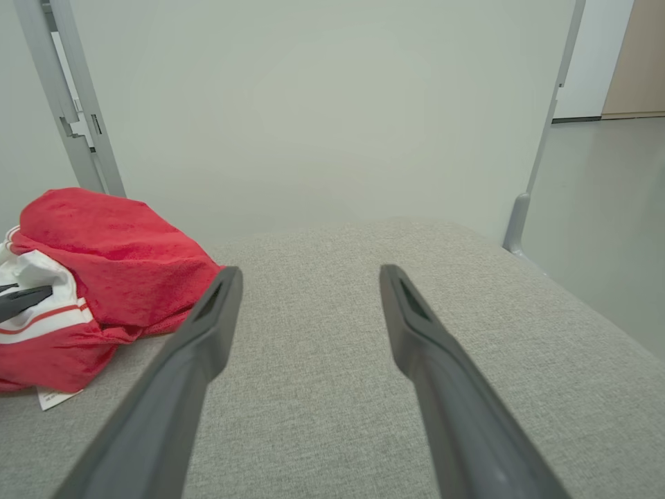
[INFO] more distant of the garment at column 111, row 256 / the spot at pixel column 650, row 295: the spot at pixel column 650, row 295
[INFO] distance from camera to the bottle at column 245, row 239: no bottle in view
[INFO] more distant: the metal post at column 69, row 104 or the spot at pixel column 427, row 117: the spot at pixel column 427, row 117
